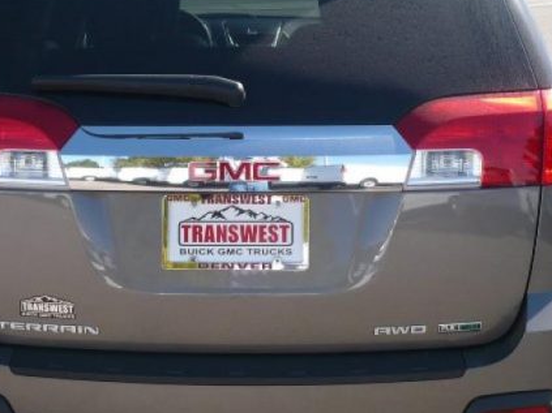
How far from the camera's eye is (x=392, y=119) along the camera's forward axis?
2.93 metres

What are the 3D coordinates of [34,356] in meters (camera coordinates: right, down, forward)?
(-0.62, 0.39, 3.02)

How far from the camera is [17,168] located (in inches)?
116

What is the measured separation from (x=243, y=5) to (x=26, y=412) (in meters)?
1.82

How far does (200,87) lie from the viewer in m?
2.89

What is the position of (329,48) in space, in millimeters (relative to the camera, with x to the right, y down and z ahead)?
(135, -399, 2991)

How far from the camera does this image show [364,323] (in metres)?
2.97

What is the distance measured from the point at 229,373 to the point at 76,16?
1.02 meters

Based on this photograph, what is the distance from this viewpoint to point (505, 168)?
300cm

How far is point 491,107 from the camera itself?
299 centimetres

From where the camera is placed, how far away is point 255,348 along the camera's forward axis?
9.81 ft

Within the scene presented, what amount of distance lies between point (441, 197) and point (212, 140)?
59 centimetres

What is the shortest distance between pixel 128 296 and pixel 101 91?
52 cm

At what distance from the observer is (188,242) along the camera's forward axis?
9.64 feet

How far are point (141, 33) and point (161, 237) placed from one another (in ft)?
1.84

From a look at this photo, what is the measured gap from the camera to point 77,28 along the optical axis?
307cm

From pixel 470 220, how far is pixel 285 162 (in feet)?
1.62

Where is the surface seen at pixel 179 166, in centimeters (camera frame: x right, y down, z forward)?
(-24, -10, 289)
